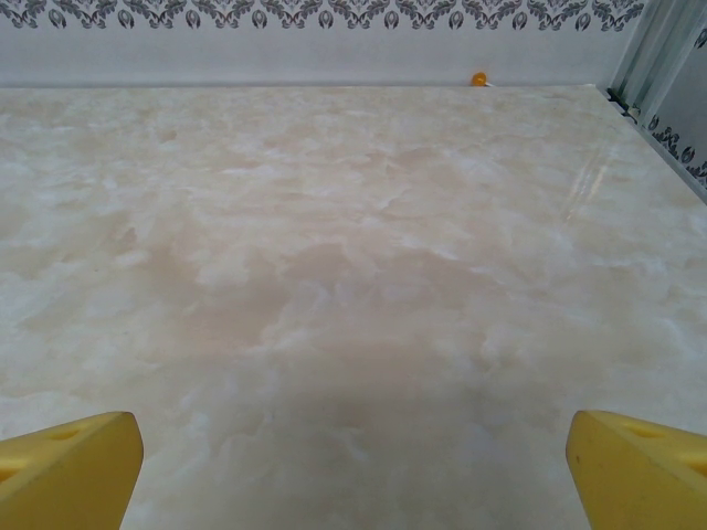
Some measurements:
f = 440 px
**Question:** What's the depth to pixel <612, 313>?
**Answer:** 8.7 in

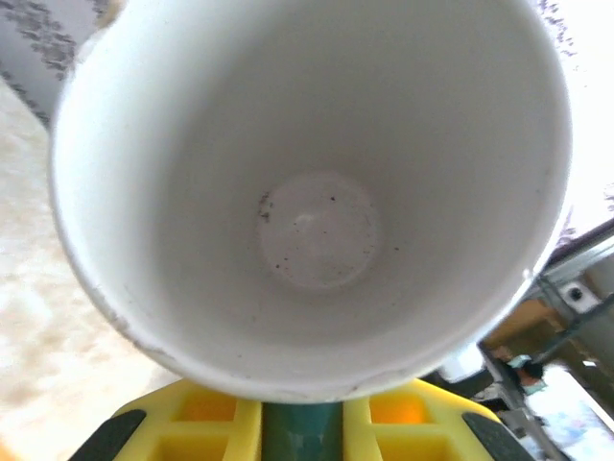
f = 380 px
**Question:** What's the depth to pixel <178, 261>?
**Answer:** 3.5 in

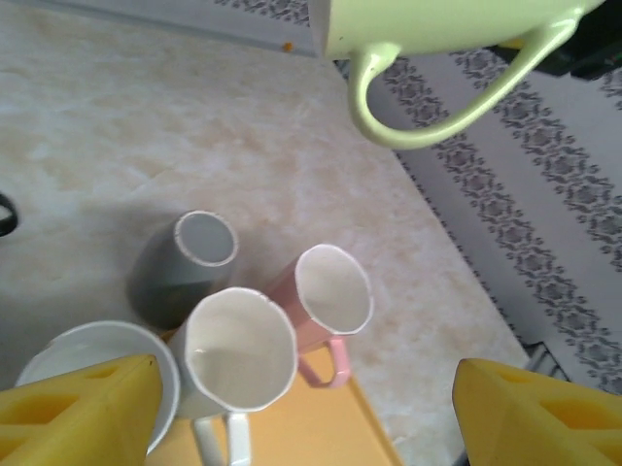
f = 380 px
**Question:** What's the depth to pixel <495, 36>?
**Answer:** 5.4 in

